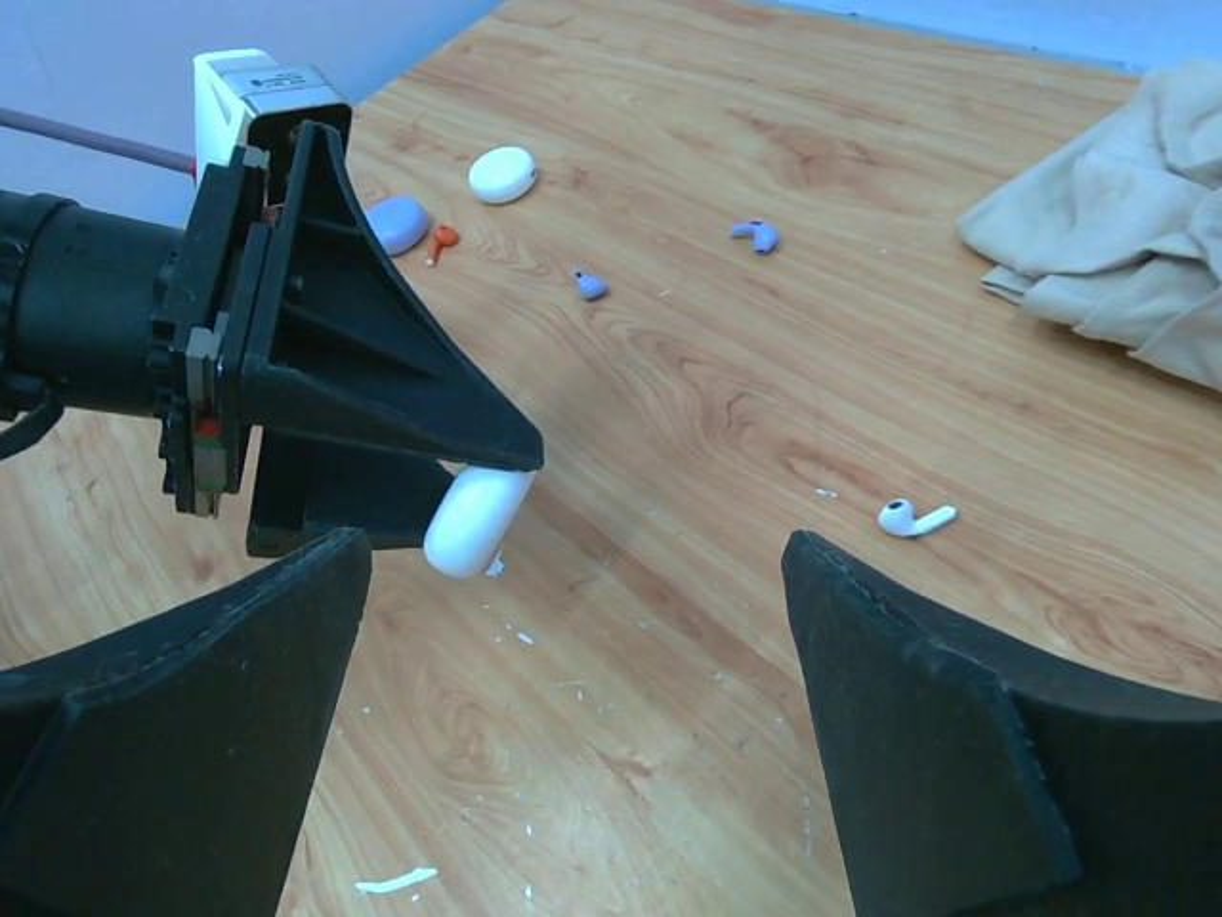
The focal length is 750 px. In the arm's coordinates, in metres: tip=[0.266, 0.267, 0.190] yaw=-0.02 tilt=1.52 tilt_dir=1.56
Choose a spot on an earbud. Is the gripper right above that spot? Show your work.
Earbud: pixel (898, 520)
Spot straight below the gripper: (691, 775)
Offset right in the picture ≈ 0.097 m
Offset up in the picture ≈ 0.095 m
Picture right, in the arm's axes = (cos(yaw), sin(yaw)) = (cos(-0.02), sin(-0.02)) = (1.000, -0.020)
Picture up, in the arm's axes = (-sin(yaw), cos(yaw)) = (0.020, 1.000)
Move = offset right × picture right + offset up × picture up = 0.097 × (1.000, -0.020) + 0.095 × (0.020, 1.000) = (0.099, 0.093) m
New position = tip + move = (0.266, 0.267) + (0.099, 0.093) = (0.365, 0.360) m
Length of the move = √(0.099² + 0.093²) = 0.136 m
Lined up (within 0.02 m)? 0.136 ≥ 0.02, so no
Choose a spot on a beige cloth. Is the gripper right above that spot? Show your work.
Beige cloth: pixel (1100, 237)
Spot straight below the gripper: (691, 775)
Offset right in the picture ≈ 0.212 m
Offset up in the picture ≈ 0.210 m
Picture right, in the arm's axes = (cos(yaw), sin(yaw)) = (cos(-0.02), sin(-0.02)) = (1.000, -0.020)
Picture up, in the arm's axes = (-sin(yaw), cos(yaw)) = (0.020, 1.000)
Move = offset right × picture right + offset up × picture up = 0.212 × (1.000, -0.020) + 0.210 × (0.020, 1.000) = (0.216, 0.206) m
New position = tip + move = (0.266, 0.267) + (0.216, 0.206) = (0.482, 0.473) m
Length of the move = √(0.216² + 0.206²) = 0.298 m
Lined up (within 0.02 m)? 0.298 ≥ 0.02, so no
